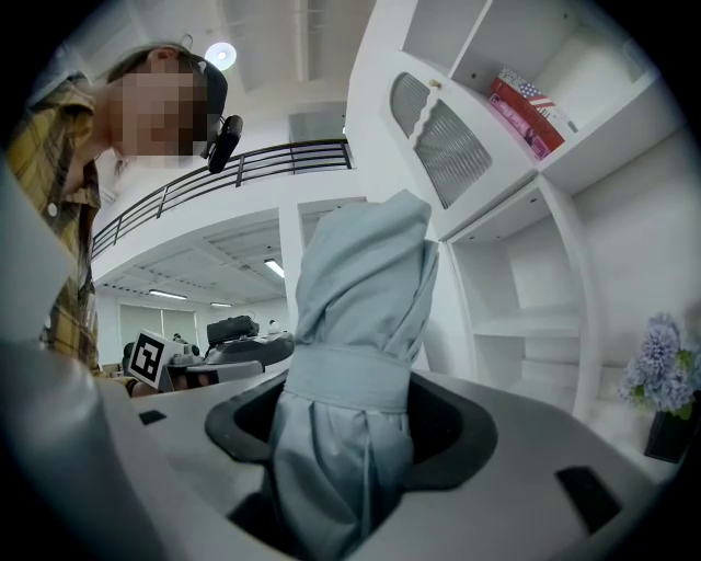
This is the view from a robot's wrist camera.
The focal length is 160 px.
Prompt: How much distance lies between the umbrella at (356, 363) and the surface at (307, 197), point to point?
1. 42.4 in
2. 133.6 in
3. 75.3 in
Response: 3

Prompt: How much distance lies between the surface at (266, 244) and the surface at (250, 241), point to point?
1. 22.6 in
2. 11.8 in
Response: 2

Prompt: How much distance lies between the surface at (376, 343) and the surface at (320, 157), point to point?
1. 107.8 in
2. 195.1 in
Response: 1

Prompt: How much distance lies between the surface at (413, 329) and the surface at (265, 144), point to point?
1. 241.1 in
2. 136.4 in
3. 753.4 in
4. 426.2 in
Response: 2

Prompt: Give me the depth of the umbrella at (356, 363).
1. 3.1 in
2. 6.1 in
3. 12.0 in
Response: 1

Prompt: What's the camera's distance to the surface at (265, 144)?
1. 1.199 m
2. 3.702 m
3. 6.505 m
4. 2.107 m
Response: 4

